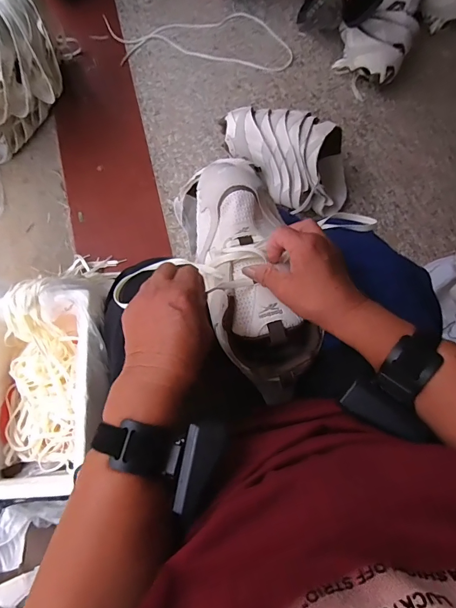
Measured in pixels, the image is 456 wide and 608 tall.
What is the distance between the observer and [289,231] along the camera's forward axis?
0.377 metres

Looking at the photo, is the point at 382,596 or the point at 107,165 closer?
the point at 382,596

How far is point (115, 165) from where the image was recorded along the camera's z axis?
945mm

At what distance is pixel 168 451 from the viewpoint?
0.306 metres

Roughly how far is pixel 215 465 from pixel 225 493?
22 mm

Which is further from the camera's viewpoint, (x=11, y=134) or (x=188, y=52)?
(x=188, y=52)

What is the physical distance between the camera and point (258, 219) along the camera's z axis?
45.2 centimetres

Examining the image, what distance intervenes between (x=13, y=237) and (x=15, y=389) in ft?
1.260

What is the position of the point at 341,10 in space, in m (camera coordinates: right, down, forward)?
(0.271, -0.704, 0.946)

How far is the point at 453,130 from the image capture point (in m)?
1.032

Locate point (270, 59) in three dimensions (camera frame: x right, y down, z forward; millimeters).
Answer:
(116, -661, 1064)

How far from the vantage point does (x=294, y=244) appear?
14.50 inches

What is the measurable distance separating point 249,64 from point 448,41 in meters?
0.580

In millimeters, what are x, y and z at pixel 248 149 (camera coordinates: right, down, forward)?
(46, -343, 870)

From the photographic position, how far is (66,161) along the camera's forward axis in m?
0.947

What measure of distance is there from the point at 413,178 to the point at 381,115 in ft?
0.673

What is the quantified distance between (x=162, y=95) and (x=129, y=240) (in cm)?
41.9

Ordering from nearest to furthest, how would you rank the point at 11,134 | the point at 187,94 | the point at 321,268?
the point at 321,268 < the point at 11,134 < the point at 187,94

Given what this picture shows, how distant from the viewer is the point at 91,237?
0.891 meters

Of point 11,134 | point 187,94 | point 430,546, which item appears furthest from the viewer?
point 187,94

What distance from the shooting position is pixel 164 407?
0.995 feet

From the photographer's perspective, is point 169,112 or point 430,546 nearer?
point 430,546

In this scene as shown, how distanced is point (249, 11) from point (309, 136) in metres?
0.567
